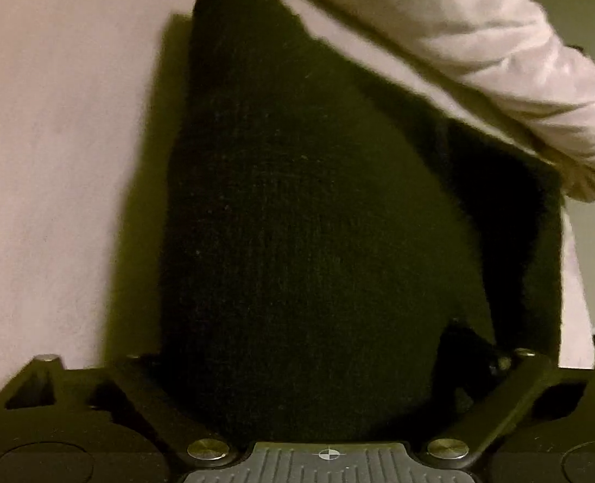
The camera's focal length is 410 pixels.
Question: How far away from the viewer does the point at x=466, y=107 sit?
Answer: Maybe 0.413 m.

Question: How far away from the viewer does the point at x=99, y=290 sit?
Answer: Maybe 0.137 m.

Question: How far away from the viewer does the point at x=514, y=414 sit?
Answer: Maybe 0.068 m.

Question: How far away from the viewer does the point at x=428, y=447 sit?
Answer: Maybe 0.061 m.

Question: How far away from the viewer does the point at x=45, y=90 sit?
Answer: Maybe 0.140 m.

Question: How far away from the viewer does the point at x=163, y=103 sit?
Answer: Maybe 0.179 m.

